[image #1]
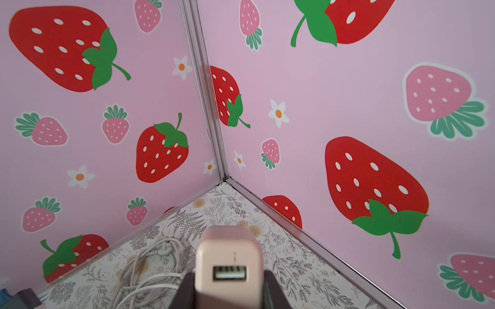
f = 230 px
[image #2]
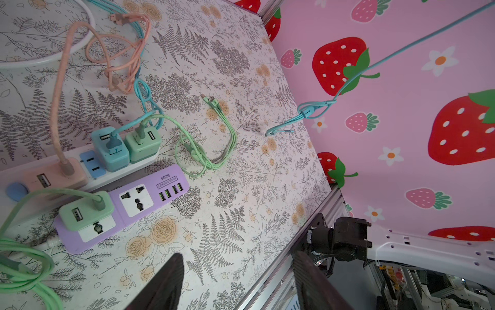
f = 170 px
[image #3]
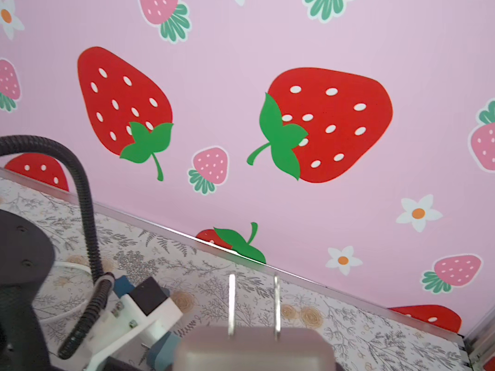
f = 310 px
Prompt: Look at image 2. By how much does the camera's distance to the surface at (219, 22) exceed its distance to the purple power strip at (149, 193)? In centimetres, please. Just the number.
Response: 26.1

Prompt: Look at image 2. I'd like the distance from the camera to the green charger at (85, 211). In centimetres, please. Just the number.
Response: 17.8

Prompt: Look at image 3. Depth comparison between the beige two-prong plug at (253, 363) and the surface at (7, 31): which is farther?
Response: surface at (7, 31)

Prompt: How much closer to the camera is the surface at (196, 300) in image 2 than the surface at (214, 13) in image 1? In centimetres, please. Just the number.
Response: 26.8

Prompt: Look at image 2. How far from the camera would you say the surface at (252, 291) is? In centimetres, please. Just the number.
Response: 35.6

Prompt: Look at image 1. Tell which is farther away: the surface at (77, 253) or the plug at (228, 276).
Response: surface at (77, 253)

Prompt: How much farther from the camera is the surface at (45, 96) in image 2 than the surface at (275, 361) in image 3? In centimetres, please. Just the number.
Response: 16.6

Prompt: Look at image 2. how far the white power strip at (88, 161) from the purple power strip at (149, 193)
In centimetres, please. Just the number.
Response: 8.4

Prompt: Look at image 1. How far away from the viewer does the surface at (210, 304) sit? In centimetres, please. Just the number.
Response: 7.9

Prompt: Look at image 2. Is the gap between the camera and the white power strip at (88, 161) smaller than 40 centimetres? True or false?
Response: True.

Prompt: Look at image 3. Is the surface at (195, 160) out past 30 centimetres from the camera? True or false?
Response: True.

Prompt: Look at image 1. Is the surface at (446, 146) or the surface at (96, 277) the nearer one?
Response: surface at (446, 146)

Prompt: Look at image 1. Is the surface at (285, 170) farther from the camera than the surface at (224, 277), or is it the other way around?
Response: surface at (285, 170)

